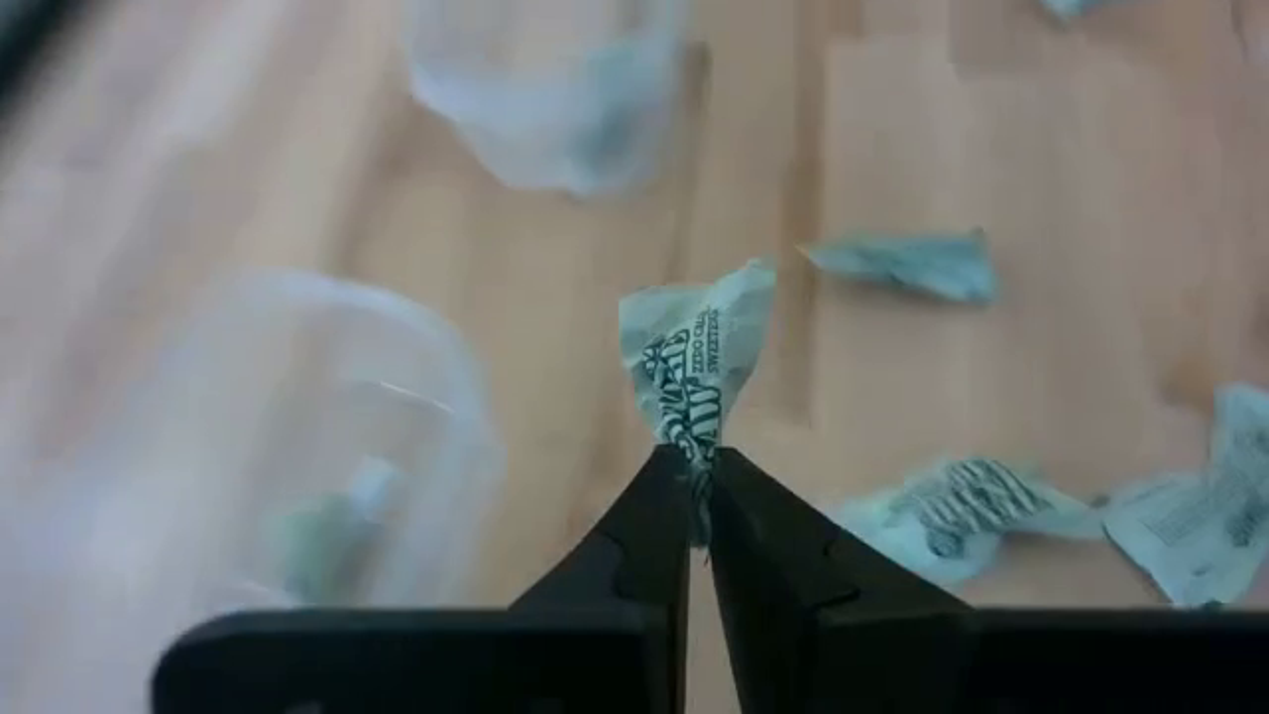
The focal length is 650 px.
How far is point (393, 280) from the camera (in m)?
0.230
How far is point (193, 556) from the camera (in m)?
0.197
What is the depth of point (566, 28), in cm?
27.0
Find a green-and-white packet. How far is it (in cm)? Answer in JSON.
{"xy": [936, 522], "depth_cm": 15.1}
